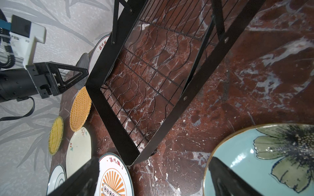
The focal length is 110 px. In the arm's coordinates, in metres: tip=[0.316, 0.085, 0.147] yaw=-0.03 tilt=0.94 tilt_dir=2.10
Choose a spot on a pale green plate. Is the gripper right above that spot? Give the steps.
Pale green plate: pixel (263, 161)
Going straight down, the gripper lands at: (196, 145)
Gap right in the picture: about 0.087 m
Gap up in the picture: about -0.013 m
Picture right, in the arm's axes = (cos(yaw), sin(yaw)) = (cos(-0.03), sin(-0.03)) = (1.000, -0.030)
Picture up, in the arm's axes = (-sin(yaw), cos(yaw)) = (0.030, 1.000)
Move = gap right * picture right + gap up * picture up = 0.087 * (1.000, -0.030) + (-0.013) * (0.030, 1.000) = (0.087, -0.016) m
New position = tip + move = (0.316, 0.085) + (0.087, -0.016) = (0.403, 0.069) m
Distance to move = sqrt(0.087^2 + (-0.016)^2) = 0.088 m
Lined up (within 0.02 m)? 0.088 >= 0.02, so no
